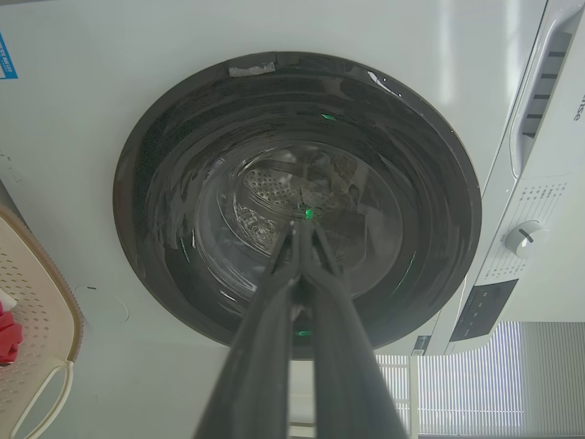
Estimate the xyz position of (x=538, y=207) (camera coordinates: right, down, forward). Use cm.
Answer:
(35.5, -1.8, 40.6)

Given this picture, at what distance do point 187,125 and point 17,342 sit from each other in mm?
408

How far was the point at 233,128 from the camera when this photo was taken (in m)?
0.350

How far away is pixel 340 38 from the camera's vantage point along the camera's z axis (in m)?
0.295

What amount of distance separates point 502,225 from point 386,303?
0.691ft

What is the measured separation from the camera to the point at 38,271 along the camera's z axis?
1.381 feet

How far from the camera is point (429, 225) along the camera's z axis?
1.274 feet

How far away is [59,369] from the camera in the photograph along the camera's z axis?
44.7 cm

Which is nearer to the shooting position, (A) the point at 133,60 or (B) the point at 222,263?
(A) the point at 133,60

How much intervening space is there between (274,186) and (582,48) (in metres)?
0.407

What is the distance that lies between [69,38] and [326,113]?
0.993ft

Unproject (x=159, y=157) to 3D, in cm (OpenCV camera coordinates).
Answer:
(-16.2, -7.7, 37.2)

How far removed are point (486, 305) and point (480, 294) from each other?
0.047 metres

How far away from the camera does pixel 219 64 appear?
29.9cm

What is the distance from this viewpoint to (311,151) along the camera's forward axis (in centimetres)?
41.3

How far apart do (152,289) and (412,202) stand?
0.412 m

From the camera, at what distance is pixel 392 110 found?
30.8 cm

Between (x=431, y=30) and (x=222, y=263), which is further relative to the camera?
(x=222, y=263)

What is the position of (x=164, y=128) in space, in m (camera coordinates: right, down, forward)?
(-0.145, -0.105, 0.345)

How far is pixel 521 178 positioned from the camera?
0.381 metres

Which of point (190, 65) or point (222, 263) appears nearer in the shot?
point (190, 65)
